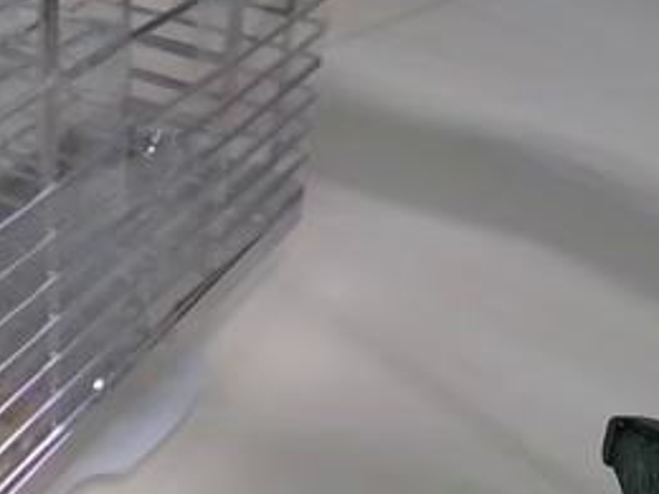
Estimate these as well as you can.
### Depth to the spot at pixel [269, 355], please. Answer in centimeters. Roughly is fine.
~30 centimeters

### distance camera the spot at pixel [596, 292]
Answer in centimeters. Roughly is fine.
~35 centimeters

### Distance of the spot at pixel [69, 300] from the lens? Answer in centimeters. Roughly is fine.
~22 centimeters

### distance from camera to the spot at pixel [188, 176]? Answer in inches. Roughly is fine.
~10 inches

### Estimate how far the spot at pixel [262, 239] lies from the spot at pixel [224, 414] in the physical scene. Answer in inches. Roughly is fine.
~3 inches

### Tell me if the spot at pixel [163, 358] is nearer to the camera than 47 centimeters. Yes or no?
Yes

